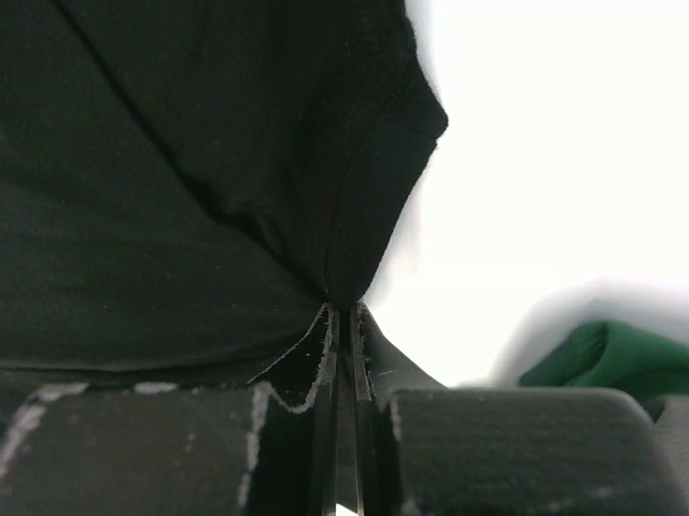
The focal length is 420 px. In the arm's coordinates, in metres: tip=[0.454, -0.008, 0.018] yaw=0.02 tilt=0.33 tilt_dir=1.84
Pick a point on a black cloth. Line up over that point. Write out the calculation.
Black cloth: pixel (194, 194)
Where the gripper would land: (346, 307)
Offset right in the picture ≈ -0.046 m
Offset up in the picture ≈ 0.042 m
Picture right, in the arm's axes = (cos(yaw), sin(yaw)) = (cos(0.02), sin(0.02)) = (1.000, 0.020)
Picture up, in the arm's axes = (-sin(yaw), cos(yaw)) = (-0.020, 1.000)
Move = offset right × picture right + offset up × picture up = -0.046 × (1.000, 0.020) + 0.042 × (-0.020, 1.000) = (-0.047, 0.041) m
Target = tip + move = (0.454, -0.008) + (-0.047, 0.041) = (0.407, 0.033) m
Length of the move = √((-0.047)² + 0.041²) = 0.062 m
Lined up before moving (within 0.02 m)? 0.062 ≥ 0.02, so no
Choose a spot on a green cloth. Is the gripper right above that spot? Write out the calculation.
Green cloth: pixel (603, 360)
Where the gripper would land: (346, 307)
Offset right in the picture ≈ 0.086 m
Offset up in the picture ≈ -0.006 m
Picture right, in the arm's axes = (cos(yaw), sin(yaw)) = (cos(0.02), sin(0.02)) = (1.000, 0.020)
Picture up, in the arm's axes = (-sin(yaw), cos(yaw)) = (-0.020, 1.000)
Move = offset right × picture right + offset up × picture up = 0.086 × (1.000, 0.020) + (-0.006) × (-0.020, 1.000) = (0.086, -0.004) m
Target = tip + move = (0.454, -0.008) + (0.086, -0.004) = (0.540, -0.012) m
Length of the move = √(0.086² + (-0.004)²) = 0.086 m
Lined up (within 0.02 m)? 0.086 ≥ 0.02, so no
